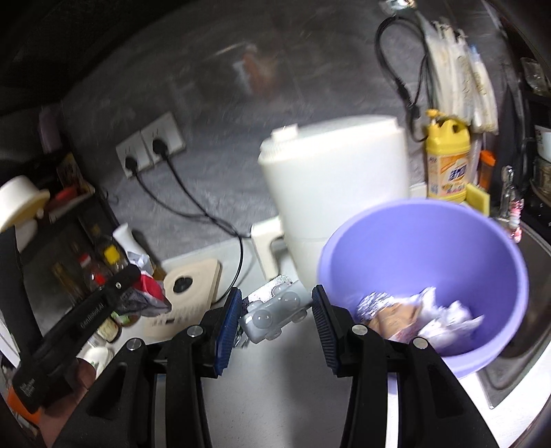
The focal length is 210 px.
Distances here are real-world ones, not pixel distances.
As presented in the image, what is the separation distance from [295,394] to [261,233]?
0.254 metres

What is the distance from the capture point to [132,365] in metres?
0.048

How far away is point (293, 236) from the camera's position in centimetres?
28.6

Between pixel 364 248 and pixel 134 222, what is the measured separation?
55.2 centimetres

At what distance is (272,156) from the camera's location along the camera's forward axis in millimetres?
228

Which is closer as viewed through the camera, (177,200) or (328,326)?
(328,326)

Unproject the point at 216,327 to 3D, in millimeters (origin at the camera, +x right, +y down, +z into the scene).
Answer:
(-24, 37, 79)

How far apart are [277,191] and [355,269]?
0.130 metres

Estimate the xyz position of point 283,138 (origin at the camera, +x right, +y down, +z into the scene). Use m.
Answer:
(0.011, -0.131, 0.261)

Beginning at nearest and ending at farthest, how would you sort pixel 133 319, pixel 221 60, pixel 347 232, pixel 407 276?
1. pixel 347 232
2. pixel 407 276
3. pixel 221 60
4. pixel 133 319

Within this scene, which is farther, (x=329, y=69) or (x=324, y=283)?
(x=329, y=69)

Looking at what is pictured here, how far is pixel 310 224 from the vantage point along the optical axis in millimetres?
254

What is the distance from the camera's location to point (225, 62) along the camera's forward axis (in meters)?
0.312

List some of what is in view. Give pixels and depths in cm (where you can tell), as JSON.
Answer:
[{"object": "purple bin", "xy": [482, 241]}, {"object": "silver blister pack", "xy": [272, 312], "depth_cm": 10.8}, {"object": "yellow detergent bottle", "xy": [447, 162], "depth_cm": 34.6}]

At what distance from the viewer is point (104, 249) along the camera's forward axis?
0.415m

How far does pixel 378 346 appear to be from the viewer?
0.061 metres

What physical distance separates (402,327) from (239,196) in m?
0.405

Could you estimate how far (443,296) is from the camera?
0.692 ft
